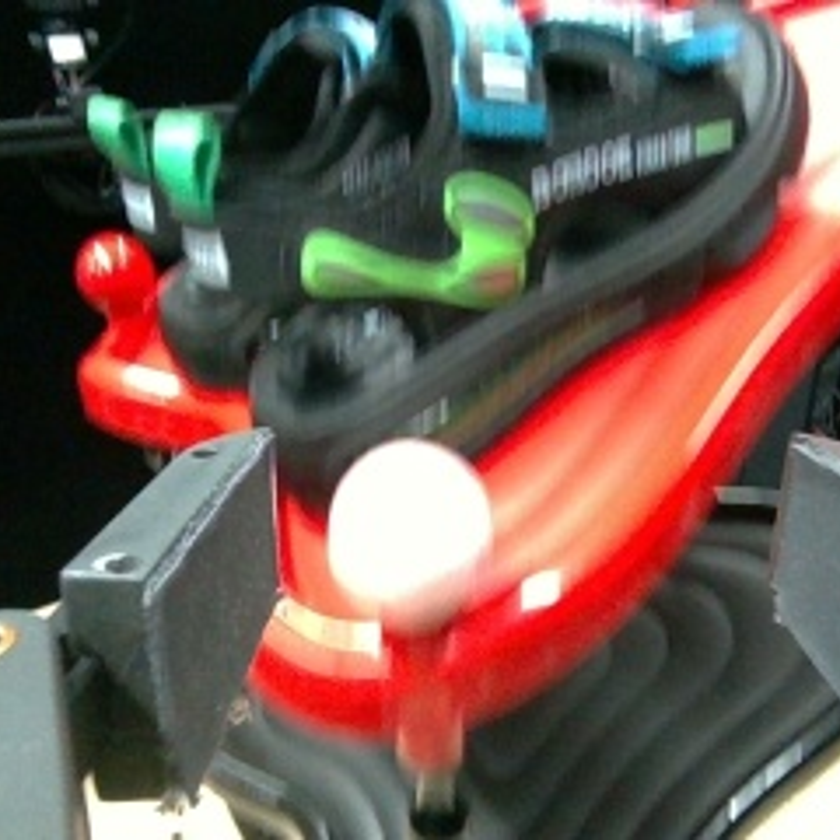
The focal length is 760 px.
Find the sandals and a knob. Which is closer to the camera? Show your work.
Sandals: at (481, 194), depth ≈ 17.1 cm
Knob: at (407, 526), depth ≈ 14.2 cm
Comparison: 14.2 < 17.1
Closer: knob
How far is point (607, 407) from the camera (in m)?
0.187
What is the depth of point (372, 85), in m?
0.208
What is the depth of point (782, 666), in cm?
31.3
